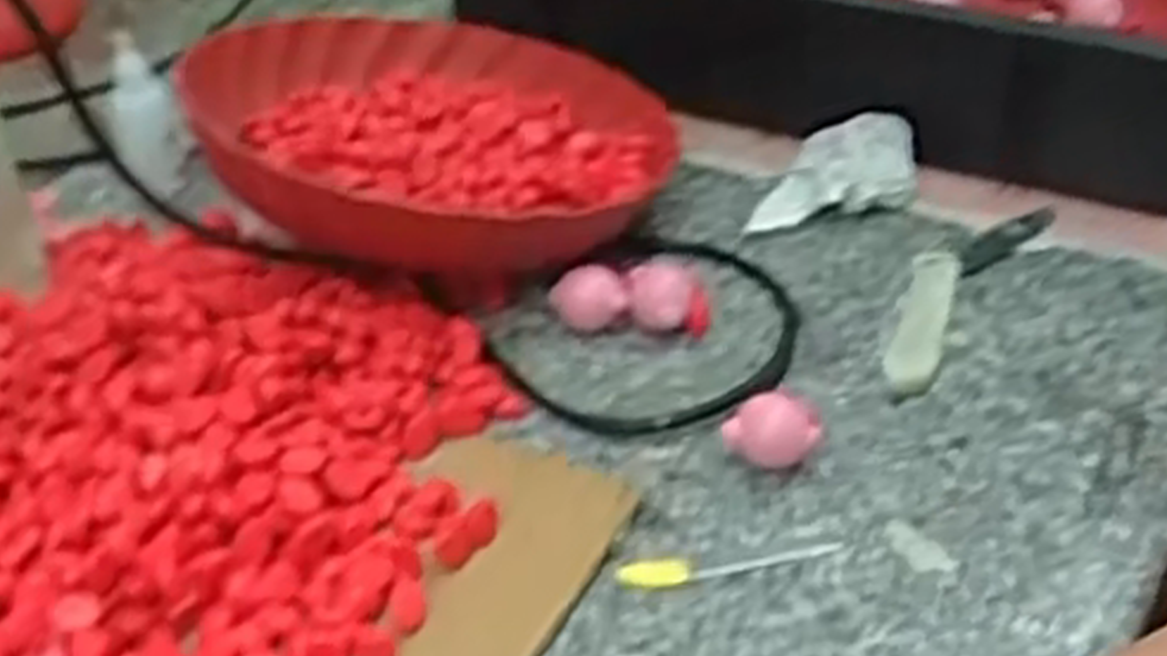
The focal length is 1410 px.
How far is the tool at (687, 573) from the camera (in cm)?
52.0
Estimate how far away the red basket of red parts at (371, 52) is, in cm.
69.3
